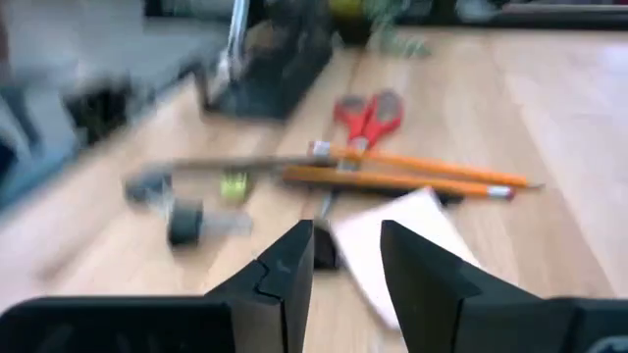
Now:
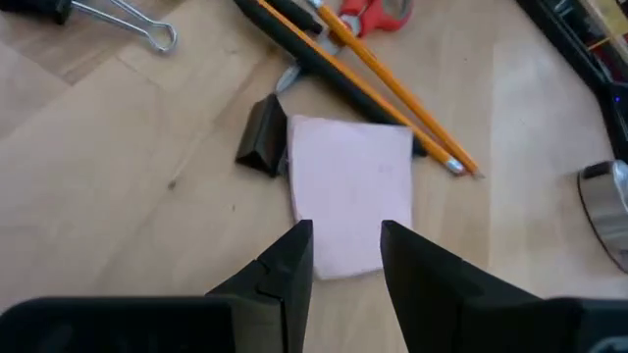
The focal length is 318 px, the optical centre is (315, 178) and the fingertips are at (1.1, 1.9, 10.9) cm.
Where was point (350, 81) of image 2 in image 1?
[369, 180]
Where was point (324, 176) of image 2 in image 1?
[373, 255]
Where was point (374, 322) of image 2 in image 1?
out of view
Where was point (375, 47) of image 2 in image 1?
[384, 147]
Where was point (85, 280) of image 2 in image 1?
out of view
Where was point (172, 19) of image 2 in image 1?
[247, 211]
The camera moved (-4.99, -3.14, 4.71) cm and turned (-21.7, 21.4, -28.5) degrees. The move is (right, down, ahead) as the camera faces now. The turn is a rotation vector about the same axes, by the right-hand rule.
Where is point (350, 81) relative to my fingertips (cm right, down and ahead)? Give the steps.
In image 1: (369, 180)
Lens distortion: small
Without the rotation = (369, 180) rotated by (21.7, -21.4, 28.5) degrees = (276, 55)
Shift in x = 276 − 350 = -74 px
Pixels from centre = 276 − 315 = -39 px
Depth = (focal length × move right − pixels from centre × move ahead) / shift = (318 × (-4.99) − (-39) × 4.71) / (-74) = (-1586.82 − (-183.69)) / (-74) = -1403.13 / (-74) = 19.0 cm
Right of the camera = (x − centre x) × depth / focal length = (350 − 315) × 19.0 / 318 = 2.1 cm
Down from the camera = (y − centre y) × depth / focal length = (81 − 178) × 19.0 / 318 = -5.8 cm
From the fingertips = (right, down, depth) − fingertips = (2.1, -5.8, 19.0) − (1.1, 1.9, 10.9) = (1.0, -7.7, 8.1) cm
Is that point where the fingertips would close? no
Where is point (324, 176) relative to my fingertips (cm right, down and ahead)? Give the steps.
In image 1: (373, 255)
Lens distortion: small
Without the rotation = (373, 255) rotated by (21.7, -21.4, 28.5) degrees = (243, 125)
Shift in x = 243 − 324 = -81 px
Pixels from centre = 243 − 315 = -72 px
Depth = (focal length × move right − pixels from centre × move ahead) / shift = (318 × (-4.99) − (-72) × 4.71) / (-81) = (-1586.82 − (-339.12)) / (-81) = -1247.7 / (-81) = 15.4 cm
Right of the camera = (x − centre x) × depth / focal length = (324 − 315) × 15.4 / 318 = 0.4 cm
Down from the camera = (y − centre y) × depth / focal length = (176 − 178) × 15.4 / 318 = -0.1 cm
From the fingertips = (right, down, depth) − fingertips = (0.4, -0.1, 15.4) − (1.1, 1.9, 10.9) = (-0.7, -2.0, 4.5) cm
Is that point where the fingertips would close? no
